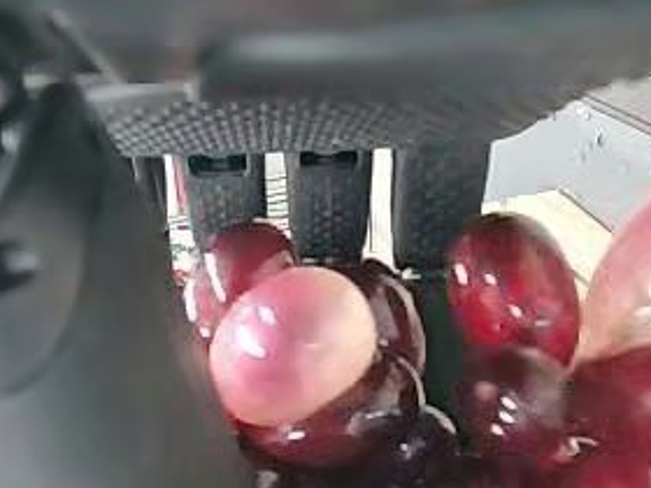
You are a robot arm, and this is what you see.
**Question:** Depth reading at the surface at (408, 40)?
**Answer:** Close to 6.1 centimetres.

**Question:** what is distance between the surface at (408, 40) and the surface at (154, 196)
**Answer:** They're about 4.5 centimetres apart.

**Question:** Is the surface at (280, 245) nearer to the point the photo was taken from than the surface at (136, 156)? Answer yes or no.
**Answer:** no

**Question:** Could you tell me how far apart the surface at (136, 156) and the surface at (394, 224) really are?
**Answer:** Estimated: 5.6 centimetres.

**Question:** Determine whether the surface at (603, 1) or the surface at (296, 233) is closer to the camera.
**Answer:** The surface at (603, 1), by the look of it.

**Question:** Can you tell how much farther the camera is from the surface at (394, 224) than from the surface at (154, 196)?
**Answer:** Depth difference is 3.5 centimetres.

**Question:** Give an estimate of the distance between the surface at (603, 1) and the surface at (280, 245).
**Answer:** It comes to 6.6 centimetres.

